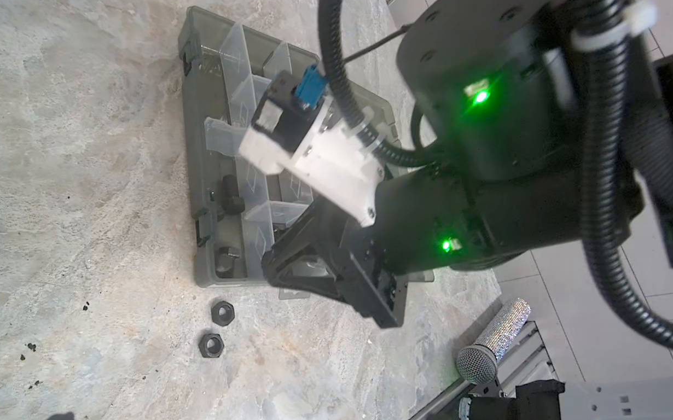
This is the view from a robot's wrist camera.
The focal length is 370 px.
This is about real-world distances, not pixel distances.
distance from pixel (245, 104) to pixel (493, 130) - 31.9 cm.
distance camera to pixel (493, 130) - 16.8 cm.
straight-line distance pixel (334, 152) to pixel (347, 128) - 1.4 cm.
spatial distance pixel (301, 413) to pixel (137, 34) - 43.6 cm.
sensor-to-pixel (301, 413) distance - 38.6 cm.
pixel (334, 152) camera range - 22.1 cm.
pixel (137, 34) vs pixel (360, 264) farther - Pixel (137, 34).
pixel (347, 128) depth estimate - 21.9 cm.
